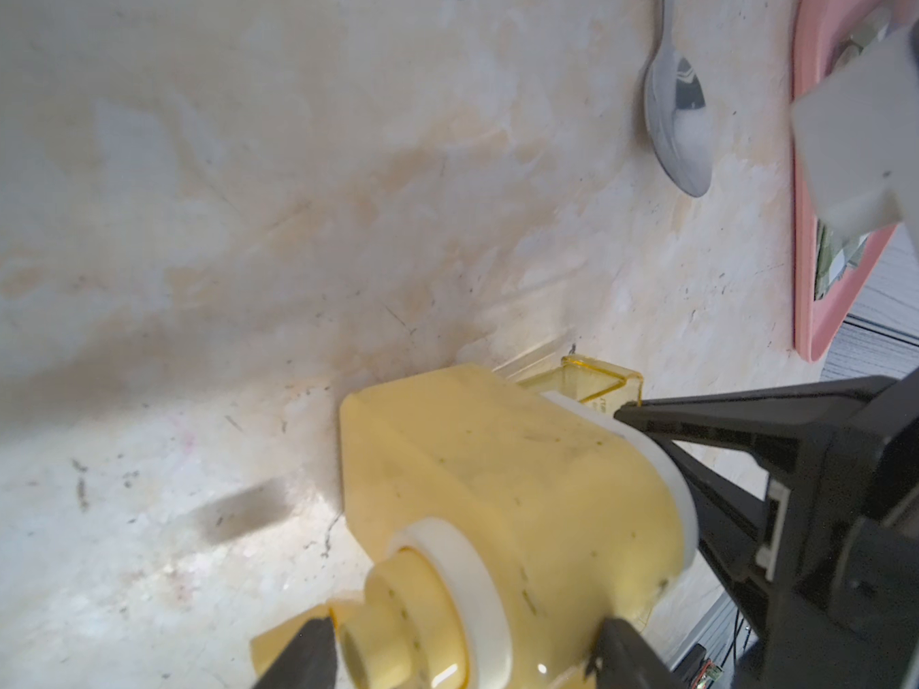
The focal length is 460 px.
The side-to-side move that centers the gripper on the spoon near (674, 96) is 4 in to the right.
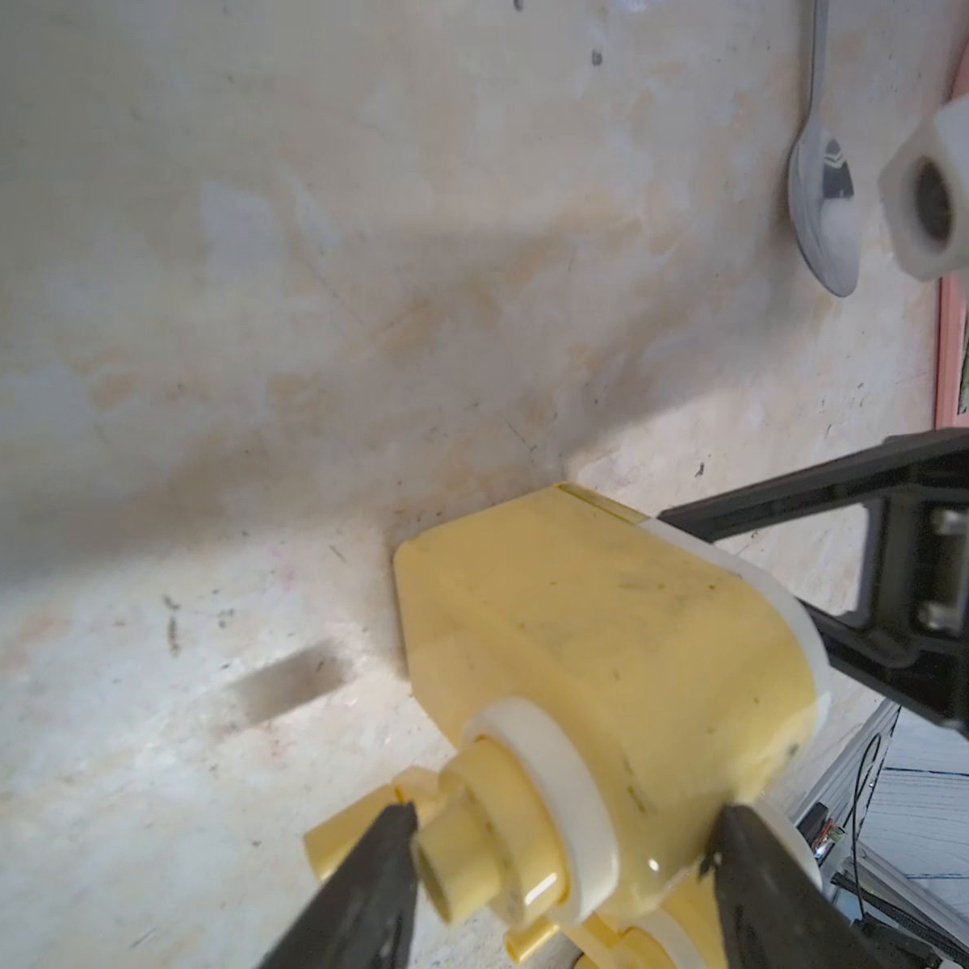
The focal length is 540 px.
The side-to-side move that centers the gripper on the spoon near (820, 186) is 4 in to the right.
